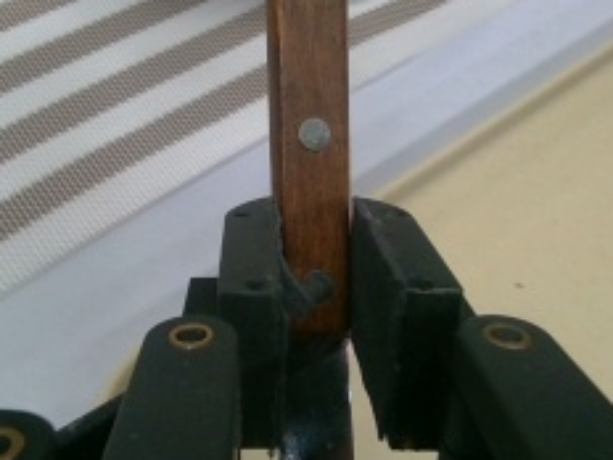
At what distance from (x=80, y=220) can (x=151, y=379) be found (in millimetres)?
126

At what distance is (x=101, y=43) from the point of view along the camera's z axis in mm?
198

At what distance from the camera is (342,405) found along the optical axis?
0.100m

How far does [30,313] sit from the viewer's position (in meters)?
0.160

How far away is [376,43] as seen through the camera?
228 millimetres

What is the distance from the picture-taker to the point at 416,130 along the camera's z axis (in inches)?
8.57

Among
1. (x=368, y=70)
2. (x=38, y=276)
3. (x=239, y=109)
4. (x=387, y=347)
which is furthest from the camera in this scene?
(x=368, y=70)

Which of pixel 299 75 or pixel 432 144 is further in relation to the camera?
pixel 432 144

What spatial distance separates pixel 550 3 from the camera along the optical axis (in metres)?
0.261

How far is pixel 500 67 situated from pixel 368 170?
79 mm

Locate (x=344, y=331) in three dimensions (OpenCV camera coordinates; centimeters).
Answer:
(0.6, 1.8, 10.0)

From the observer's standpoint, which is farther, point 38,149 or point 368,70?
point 368,70

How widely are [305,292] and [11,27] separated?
0.526ft

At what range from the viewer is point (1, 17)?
19.3 centimetres

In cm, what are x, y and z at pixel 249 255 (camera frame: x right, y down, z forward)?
(-0.8, 0.4, 8.3)

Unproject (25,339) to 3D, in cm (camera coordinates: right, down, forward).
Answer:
(-8.1, 3.1, 15.7)

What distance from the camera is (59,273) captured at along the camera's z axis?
0.166 metres

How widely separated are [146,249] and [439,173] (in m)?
0.105

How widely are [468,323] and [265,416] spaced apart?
3.0cm

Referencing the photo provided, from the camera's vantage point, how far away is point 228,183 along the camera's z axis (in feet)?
0.628

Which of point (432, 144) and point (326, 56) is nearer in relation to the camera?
point (326, 56)

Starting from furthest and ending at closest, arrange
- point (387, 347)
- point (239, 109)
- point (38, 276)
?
1. point (239, 109)
2. point (38, 276)
3. point (387, 347)

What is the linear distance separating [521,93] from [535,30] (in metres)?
0.037
